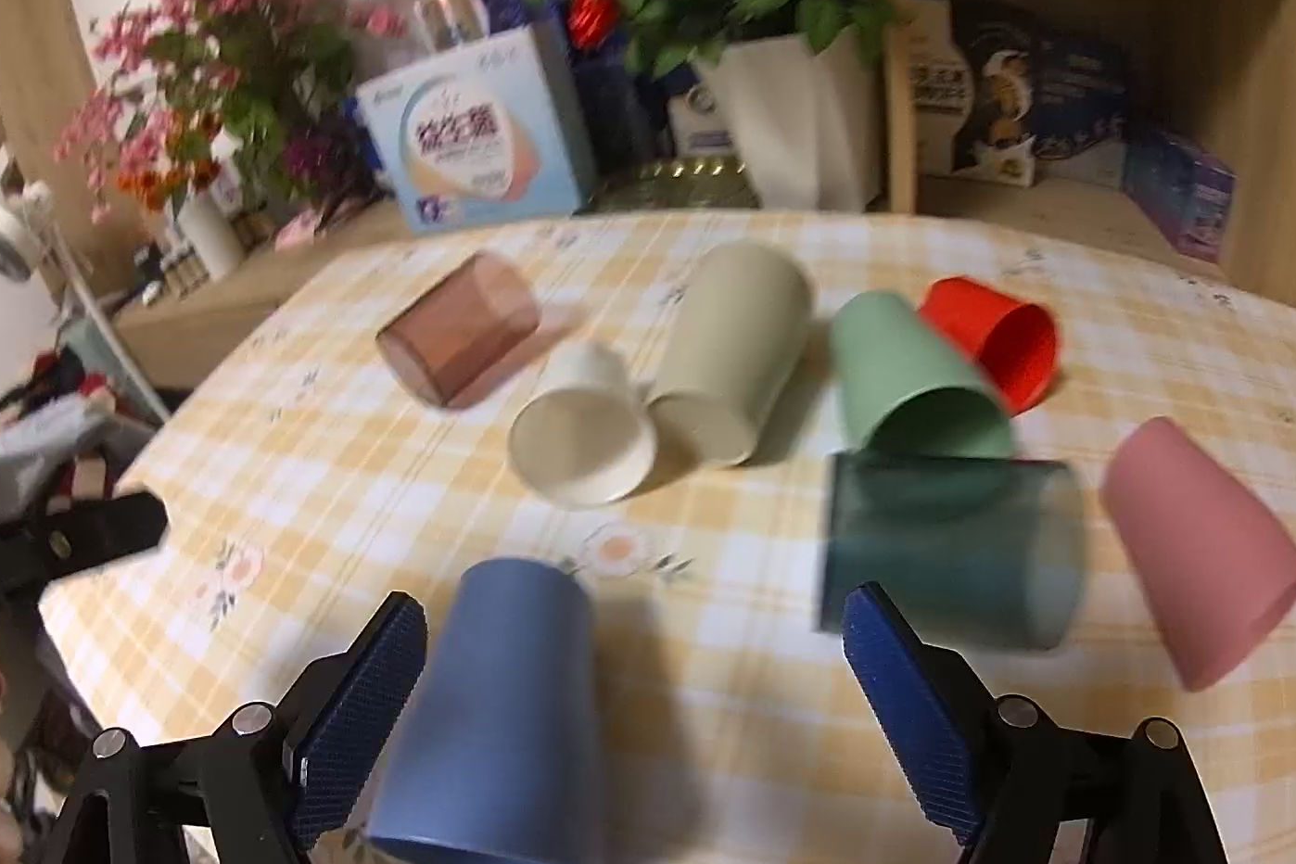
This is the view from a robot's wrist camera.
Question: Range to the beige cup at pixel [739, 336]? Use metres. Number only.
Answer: 0.262

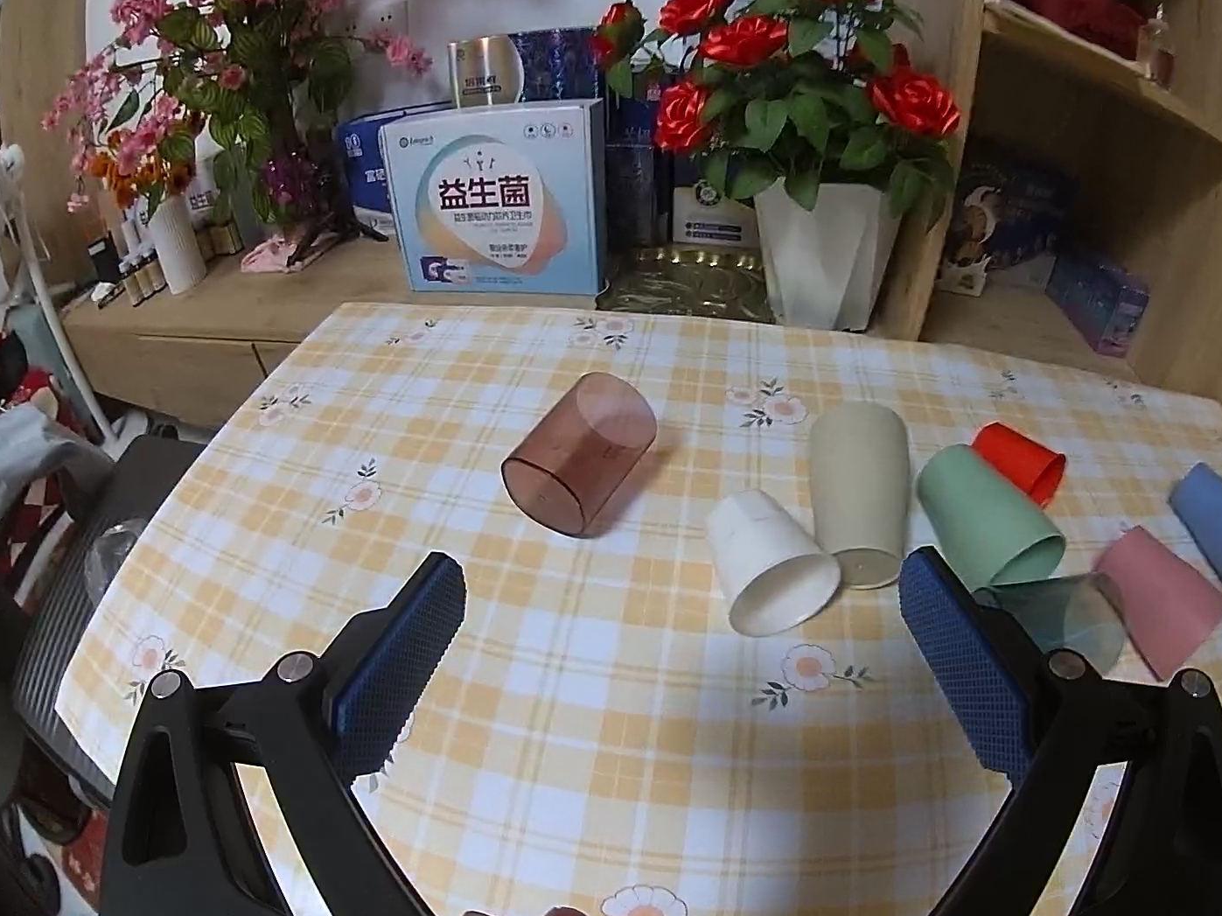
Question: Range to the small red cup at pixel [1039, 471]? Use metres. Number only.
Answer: 0.314

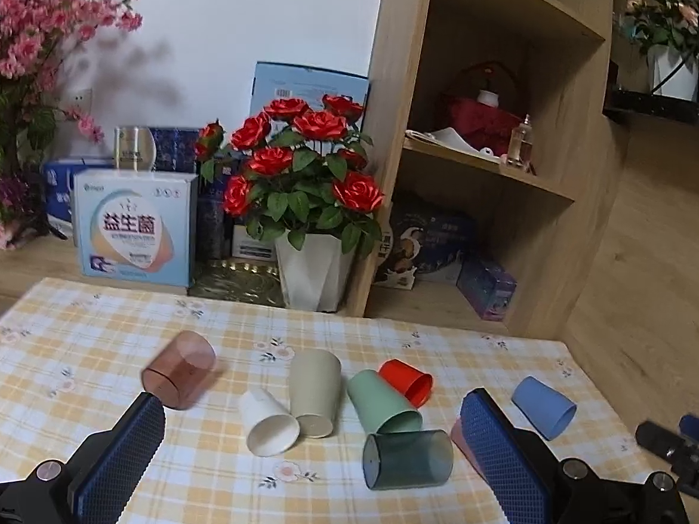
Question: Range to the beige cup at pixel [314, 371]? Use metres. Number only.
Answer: 0.475

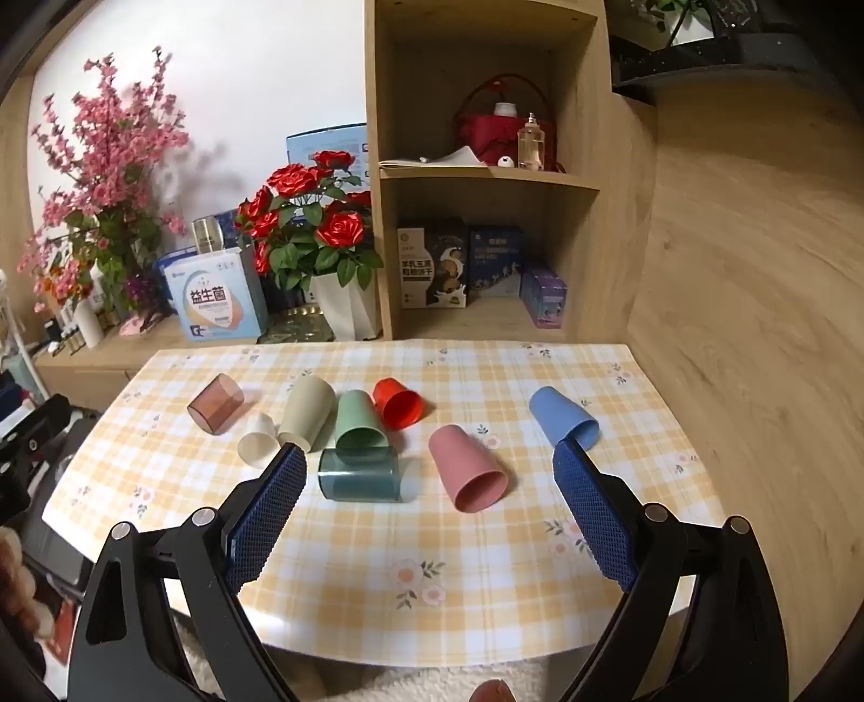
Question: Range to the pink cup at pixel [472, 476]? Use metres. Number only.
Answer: 0.351

